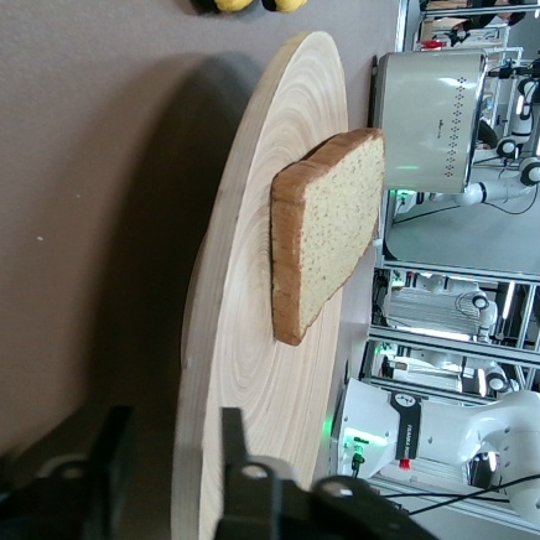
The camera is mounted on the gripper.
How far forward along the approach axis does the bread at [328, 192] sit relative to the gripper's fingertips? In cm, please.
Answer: 11.8
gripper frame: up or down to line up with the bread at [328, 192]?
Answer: up
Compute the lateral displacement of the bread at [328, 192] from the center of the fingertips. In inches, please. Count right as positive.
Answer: +3.1
